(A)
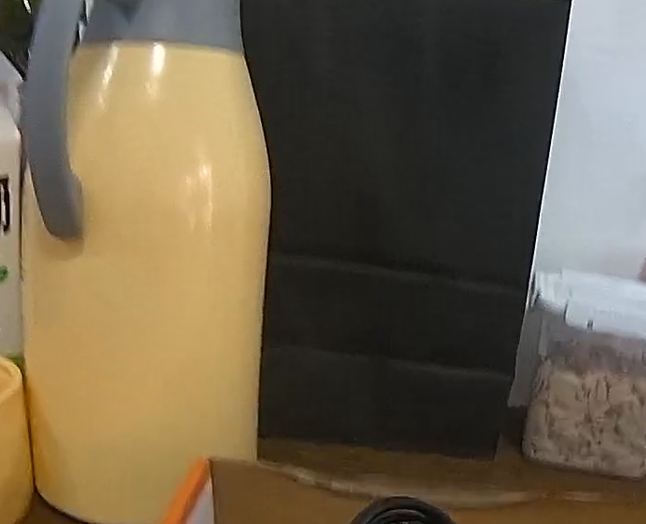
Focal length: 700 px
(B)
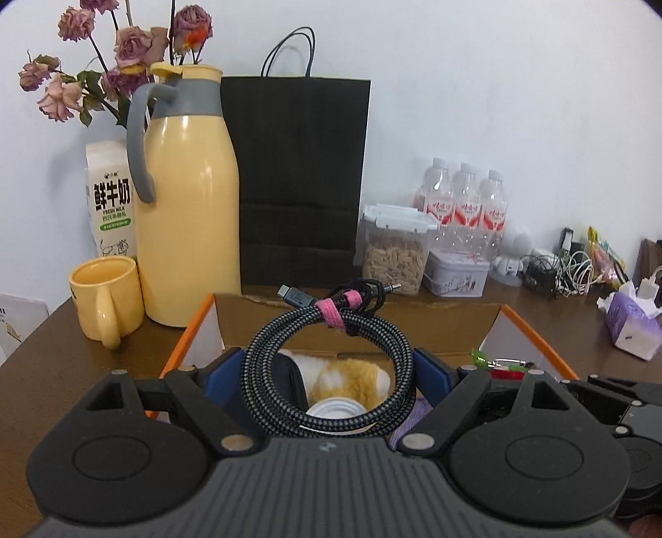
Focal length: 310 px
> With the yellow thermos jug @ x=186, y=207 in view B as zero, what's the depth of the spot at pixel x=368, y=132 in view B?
21.4 centimetres
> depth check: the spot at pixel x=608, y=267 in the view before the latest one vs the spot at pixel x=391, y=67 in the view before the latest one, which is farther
the spot at pixel x=608, y=267 in the view before the latest one
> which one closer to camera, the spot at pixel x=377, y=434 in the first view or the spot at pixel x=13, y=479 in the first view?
the spot at pixel x=13, y=479 in the first view
